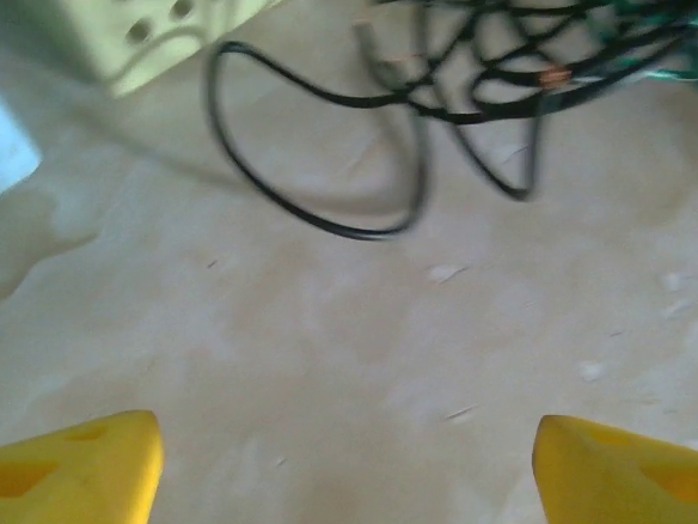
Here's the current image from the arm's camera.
Q: Kindly provide the distance between the spot at pixel 257,253 and the spot at pixel 623,459. Answer in cm. Answer in JSON.
A: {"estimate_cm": 10.3}
Q: Let me know the depth of the spot at pixel 257,253. Answer in cm. Answer in JSON.
A: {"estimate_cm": 14.1}
Q: What is the distance between the camera and the spot at pixel 458,396, in cm? Answer in JSON.
A: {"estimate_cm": 13.7}
Q: Find the distance between the spot at pixel 184,327 and the camera. Answer in cm. Answer in JSON.
A: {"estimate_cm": 13.1}
Q: At what distance from the camera does the spot at pixel 148,372 appear, in cm? Answer in JSON.
A: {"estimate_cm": 12.6}
Q: Could you tell me how far apart the spot at pixel 148,372 and the spot at pixel 520,512 really are, in cm? Answer in JSON.
A: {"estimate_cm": 10.9}
